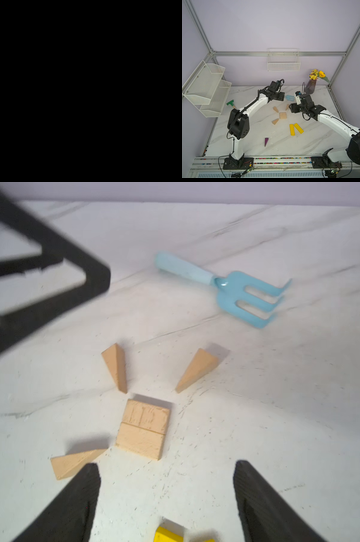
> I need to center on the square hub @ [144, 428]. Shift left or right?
Left.
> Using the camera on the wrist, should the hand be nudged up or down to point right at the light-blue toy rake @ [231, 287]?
Up.
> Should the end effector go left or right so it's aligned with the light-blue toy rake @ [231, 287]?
Right.
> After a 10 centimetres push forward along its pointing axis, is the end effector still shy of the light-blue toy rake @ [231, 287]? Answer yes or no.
Yes.
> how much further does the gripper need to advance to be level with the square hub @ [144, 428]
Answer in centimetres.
~13.7 centimetres.
